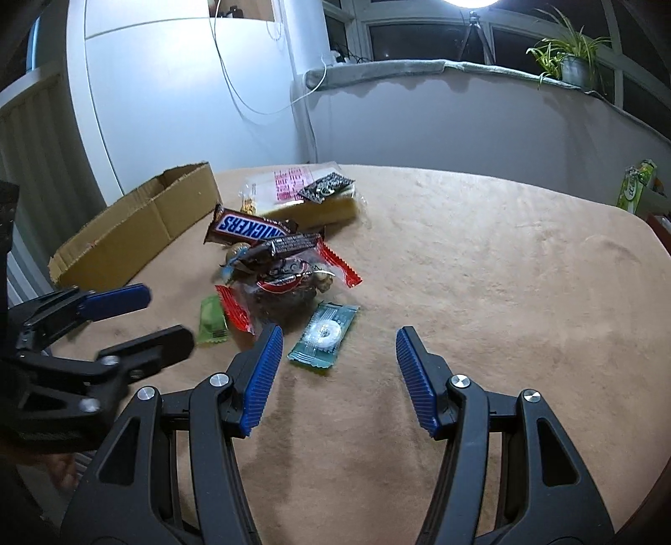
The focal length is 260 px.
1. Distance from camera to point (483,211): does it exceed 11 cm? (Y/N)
Y
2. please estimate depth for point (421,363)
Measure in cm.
8.5 cm.
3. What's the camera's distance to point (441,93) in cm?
Point (441,93) sits about 55.2 cm away.
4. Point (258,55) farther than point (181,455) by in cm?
Estimated 41.6 cm.
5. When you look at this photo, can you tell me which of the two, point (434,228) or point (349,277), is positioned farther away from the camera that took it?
Point (434,228) lies farther out.
